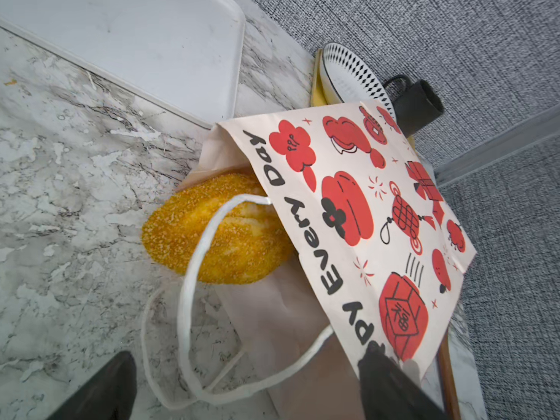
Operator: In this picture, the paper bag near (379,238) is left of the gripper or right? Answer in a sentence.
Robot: Compared with the jaws, the paper bag is off to the right.
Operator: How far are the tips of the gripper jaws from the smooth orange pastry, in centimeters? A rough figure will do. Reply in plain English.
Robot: Straight-line range from the fingertips to the smooth orange pastry: 12 cm.
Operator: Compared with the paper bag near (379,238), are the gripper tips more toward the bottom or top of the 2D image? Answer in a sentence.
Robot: The gripper tips are closer to the bottom edge than the paper bag near (379,238).
